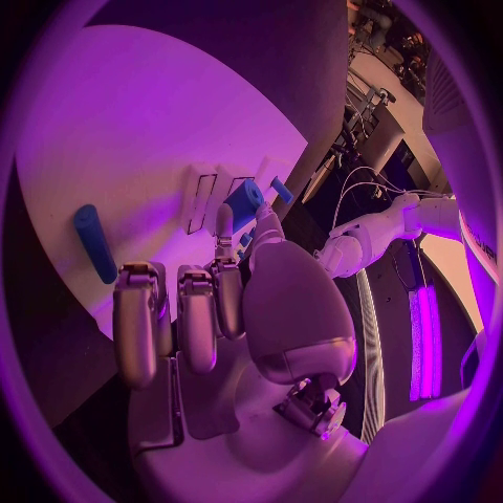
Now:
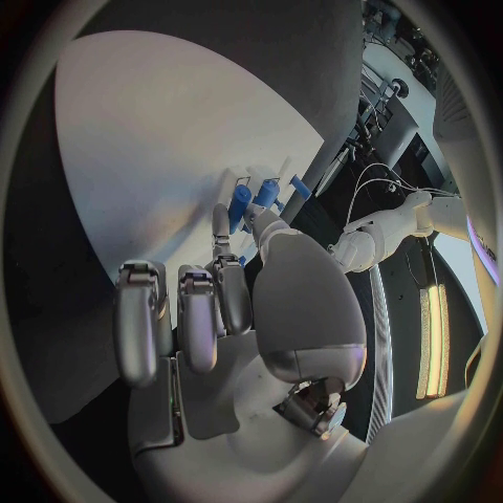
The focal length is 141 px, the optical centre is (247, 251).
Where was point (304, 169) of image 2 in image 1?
[287, 172]
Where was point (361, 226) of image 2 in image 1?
[347, 231]
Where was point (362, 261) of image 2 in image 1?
[348, 266]
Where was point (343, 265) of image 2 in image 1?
[328, 271]
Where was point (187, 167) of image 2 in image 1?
[140, 164]
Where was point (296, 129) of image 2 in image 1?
[273, 126]
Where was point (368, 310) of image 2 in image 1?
[356, 313]
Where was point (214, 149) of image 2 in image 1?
[171, 143]
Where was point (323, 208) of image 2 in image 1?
[309, 213]
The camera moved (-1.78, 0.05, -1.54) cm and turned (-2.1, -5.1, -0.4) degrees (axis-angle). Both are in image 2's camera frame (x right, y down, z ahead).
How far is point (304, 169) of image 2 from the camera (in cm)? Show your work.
In image 1: (287, 172)
Lens distortion: too large to triangulate
Depth by eye ≈ 27.6 cm
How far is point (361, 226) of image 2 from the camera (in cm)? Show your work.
In image 1: (347, 231)
Lens distortion: too large to triangulate
Depth by eye ≈ 32.2 cm
